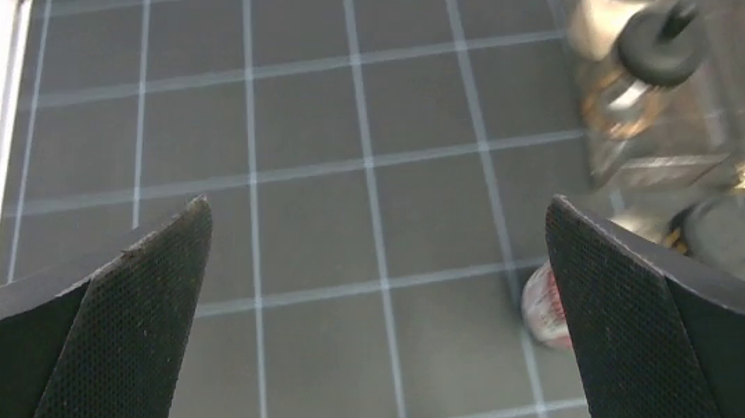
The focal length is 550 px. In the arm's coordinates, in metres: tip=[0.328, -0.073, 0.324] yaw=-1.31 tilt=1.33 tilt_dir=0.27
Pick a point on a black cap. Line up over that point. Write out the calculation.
Black cap: pixel (661, 51)
Spot straight below the gripper: (393, 340)
Gap right in the picture ~ 0.198 m
Gap up in the picture ~ 0.185 m
Picture right, in the arm's axes = (cos(yaw), sin(yaw)) = (cos(-1.31), sin(-1.31)) = (0.258, -0.966)
Picture up, in the arm's axes = (-sin(yaw), cos(yaw)) = (0.966, 0.258)
Move = gap right * picture right + gap up * picture up = 0.198 * (0.258, -0.966) + 0.185 * (0.966, 0.258) = (0.230, -0.144) m
Target = tip + move = (0.328, -0.073) + (0.230, -0.144) = (0.558, -0.217) m
Distance to move = sqrt(0.230**2 + (-0.144)**2) = 0.271 m
Already lined up (within 0.02 m)? 0.271 >= 0.02, so no
